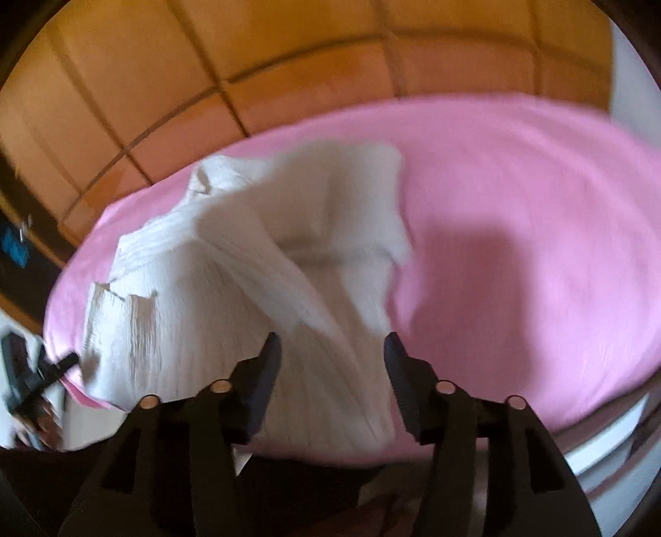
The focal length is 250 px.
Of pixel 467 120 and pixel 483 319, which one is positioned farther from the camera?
pixel 467 120

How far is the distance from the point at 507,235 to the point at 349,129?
31.4cm

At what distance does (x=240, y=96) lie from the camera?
1.459 ft

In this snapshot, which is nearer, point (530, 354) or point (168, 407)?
point (168, 407)

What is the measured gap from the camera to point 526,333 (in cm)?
17.1

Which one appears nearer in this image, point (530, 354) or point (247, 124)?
point (530, 354)

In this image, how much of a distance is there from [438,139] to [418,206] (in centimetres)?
15.8

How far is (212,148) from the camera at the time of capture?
55.1cm

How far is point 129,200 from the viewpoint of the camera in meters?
0.597

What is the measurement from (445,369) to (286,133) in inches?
19.09

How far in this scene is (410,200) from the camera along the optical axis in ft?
0.896

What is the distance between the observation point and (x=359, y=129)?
38.3cm

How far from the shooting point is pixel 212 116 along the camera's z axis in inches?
18.82

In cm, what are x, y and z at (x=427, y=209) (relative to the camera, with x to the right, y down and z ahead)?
(11.0, -7.4, 26.0)

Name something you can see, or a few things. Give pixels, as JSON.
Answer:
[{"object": "garment", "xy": [248, 298]}]

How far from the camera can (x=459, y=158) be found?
289 millimetres

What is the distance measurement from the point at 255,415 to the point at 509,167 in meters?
0.379

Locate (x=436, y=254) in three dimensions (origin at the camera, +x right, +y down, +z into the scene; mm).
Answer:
(105, -21, 232)
